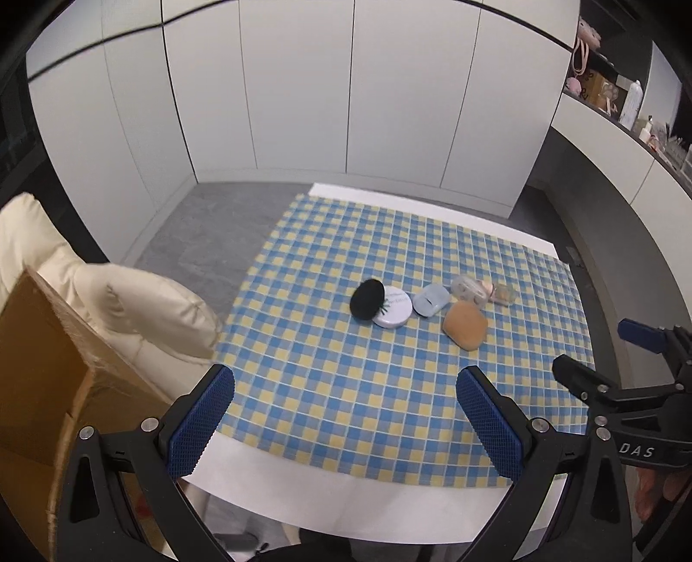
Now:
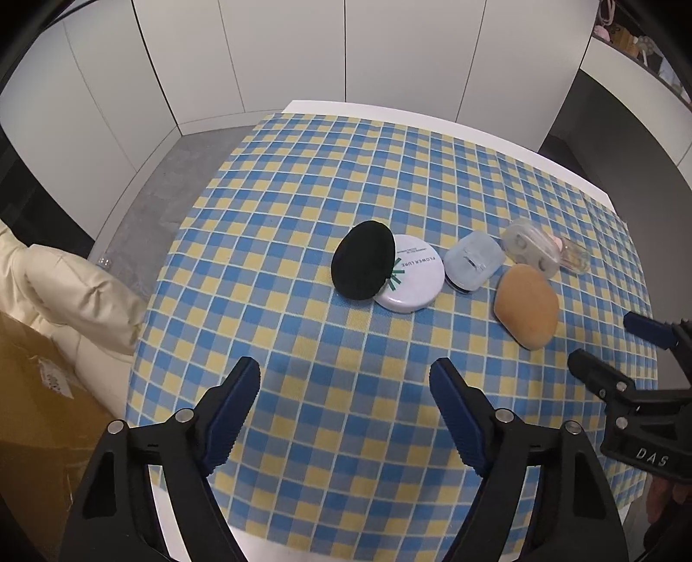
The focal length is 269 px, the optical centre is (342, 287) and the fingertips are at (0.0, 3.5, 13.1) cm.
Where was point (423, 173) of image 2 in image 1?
[404, 246]
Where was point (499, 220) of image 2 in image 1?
[451, 275]
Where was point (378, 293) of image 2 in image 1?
[375, 316]
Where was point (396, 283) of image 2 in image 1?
[385, 311]
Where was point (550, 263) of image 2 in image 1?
[481, 299]
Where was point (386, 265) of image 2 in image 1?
[379, 302]
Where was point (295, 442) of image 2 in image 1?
[330, 397]
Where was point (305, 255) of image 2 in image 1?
[334, 297]
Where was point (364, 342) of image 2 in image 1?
[368, 343]
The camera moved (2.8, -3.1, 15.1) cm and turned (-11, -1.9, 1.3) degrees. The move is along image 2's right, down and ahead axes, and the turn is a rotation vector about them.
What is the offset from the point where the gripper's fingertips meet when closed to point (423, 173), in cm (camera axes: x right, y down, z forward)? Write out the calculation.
Match in image 1: (404, 246)
Lens distortion: too large to triangulate
Depth ≈ 24.2 cm
Right of the camera ≈ 8.1 cm
Down from the camera ≈ -11.4 cm
Offset = (right, down, depth) - fingertips = (8.1, -11.4, 24.2) - (0.0, 3.5, 13.1) = (8.1, -14.9, 11.1) cm
Between the fingers? no
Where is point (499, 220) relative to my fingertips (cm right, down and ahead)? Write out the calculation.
Match in image 1: (451, 275)
Lens distortion: too large to triangulate
Depth ≈ 21.9 cm
Right of the camera ≈ 15.0 cm
Down from the camera ≈ -6.4 cm
Offset = (right, down, depth) - fingertips = (15.0, -6.4, 21.9) - (0.0, 3.5, 13.1) = (15.0, -9.9, 8.8) cm
Between the fingers? no
